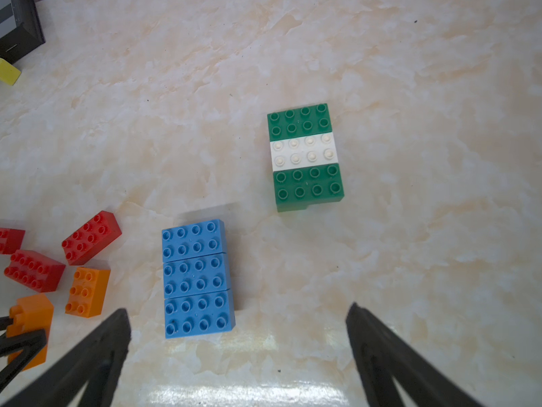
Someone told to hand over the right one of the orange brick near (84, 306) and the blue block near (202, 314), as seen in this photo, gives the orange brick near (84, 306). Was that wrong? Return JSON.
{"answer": "yes"}
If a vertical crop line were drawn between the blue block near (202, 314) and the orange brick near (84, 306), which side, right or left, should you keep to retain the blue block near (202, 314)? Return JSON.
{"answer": "right"}
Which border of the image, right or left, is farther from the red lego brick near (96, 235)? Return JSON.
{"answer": "right"}
